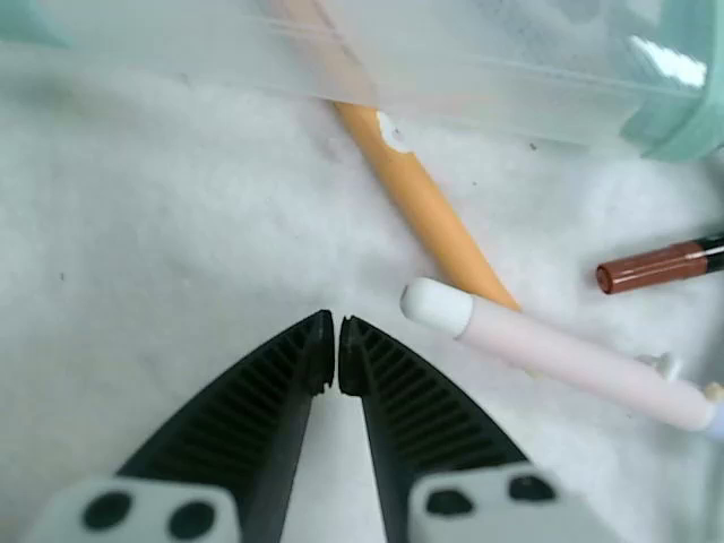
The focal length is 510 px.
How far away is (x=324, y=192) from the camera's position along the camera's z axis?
0.528 feet

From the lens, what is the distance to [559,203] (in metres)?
0.16

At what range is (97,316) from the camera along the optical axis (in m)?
0.16

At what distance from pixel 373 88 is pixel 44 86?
10.3 cm

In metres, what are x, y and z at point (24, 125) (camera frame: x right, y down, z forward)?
(-0.107, -0.045, 0.156)

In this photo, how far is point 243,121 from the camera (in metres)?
0.16

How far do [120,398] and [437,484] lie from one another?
11.8 centimetres

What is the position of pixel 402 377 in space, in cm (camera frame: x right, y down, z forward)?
(0.6, 2.3, 11.3)

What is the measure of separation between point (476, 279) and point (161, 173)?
0.338ft

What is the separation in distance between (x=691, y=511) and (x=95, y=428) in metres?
0.19

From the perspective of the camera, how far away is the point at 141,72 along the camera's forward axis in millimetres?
161

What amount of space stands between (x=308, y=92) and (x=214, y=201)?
46mm

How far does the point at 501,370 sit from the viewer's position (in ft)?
0.54

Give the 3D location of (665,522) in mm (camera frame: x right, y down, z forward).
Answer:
(94, 81, 164)

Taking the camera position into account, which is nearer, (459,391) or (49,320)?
(459,391)

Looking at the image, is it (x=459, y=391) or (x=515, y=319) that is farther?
(x=515, y=319)

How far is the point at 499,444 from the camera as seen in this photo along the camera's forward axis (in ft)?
0.30

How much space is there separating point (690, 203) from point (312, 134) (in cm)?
12.1

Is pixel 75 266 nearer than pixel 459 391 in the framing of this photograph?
No

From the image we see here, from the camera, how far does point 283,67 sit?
16.0 centimetres

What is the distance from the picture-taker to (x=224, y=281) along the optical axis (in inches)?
6.25
